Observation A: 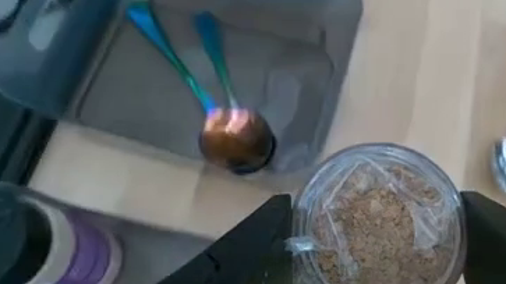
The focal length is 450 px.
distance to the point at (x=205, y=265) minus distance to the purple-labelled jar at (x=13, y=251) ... -0.135 m
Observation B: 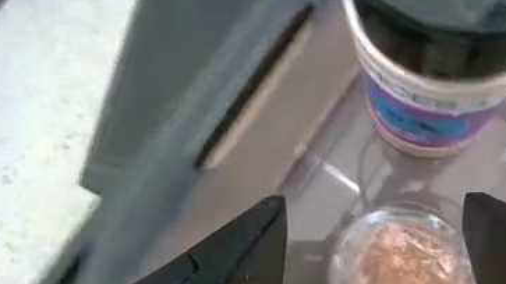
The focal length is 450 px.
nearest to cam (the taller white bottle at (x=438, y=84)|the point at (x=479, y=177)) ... the taller white bottle at (x=438, y=84)
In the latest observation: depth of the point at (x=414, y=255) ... 0.142 m
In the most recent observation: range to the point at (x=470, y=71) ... 0.075 m
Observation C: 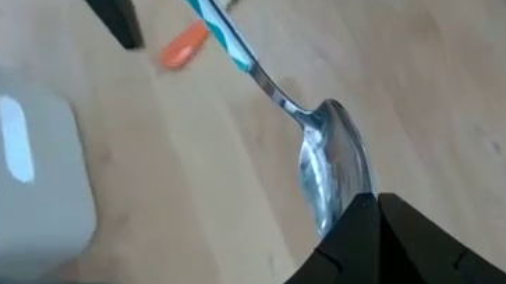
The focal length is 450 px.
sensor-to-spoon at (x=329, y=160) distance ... 0.129 m
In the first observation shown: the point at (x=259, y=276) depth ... 0.072 m
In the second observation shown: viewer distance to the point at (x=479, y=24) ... 0.061 m
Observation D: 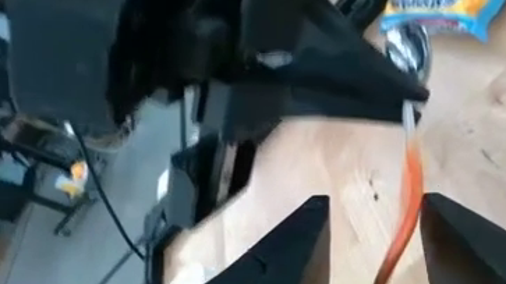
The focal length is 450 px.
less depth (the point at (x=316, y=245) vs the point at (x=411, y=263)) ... the point at (x=316, y=245)
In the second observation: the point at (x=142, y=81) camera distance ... 0.620 m
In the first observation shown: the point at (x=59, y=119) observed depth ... 0.347 m
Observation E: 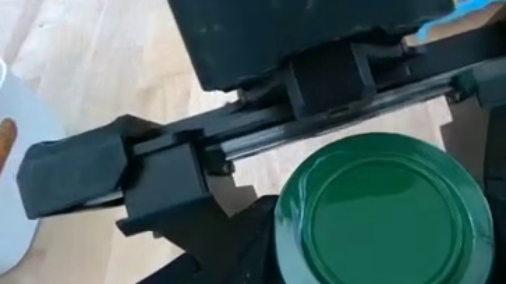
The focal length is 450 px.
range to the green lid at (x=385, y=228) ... 0.084 m
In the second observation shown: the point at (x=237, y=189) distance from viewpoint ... 0.186 m
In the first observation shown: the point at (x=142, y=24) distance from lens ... 0.367 m
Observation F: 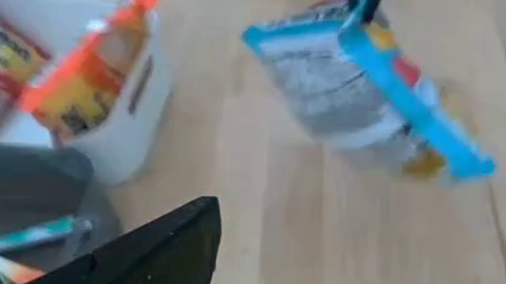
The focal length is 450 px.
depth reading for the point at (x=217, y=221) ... 0.110 m
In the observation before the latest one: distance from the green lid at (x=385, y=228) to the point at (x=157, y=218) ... 0.063 m
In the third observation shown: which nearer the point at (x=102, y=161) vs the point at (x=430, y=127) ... the point at (x=430, y=127)
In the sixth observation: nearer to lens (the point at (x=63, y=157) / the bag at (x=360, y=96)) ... the bag at (x=360, y=96)
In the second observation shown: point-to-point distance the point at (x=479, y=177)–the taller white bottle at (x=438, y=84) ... 0.098 m
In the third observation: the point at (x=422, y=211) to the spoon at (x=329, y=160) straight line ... 0.134 m
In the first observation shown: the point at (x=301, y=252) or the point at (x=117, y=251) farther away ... the point at (x=117, y=251)
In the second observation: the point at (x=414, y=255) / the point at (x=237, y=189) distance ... 0.075 m
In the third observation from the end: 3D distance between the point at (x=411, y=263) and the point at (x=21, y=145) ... 4.636 m
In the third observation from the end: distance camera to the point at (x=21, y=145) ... 4.428 m
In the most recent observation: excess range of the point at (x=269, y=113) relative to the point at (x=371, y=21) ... 0.237 m
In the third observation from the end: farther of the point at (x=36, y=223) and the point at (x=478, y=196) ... the point at (x=36, y=223)
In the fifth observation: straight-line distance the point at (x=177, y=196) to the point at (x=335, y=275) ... 0.053 m
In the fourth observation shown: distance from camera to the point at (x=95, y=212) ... 4.065 m
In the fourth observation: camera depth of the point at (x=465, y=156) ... 0.324 m
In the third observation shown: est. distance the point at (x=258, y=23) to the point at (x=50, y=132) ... 0.156 m
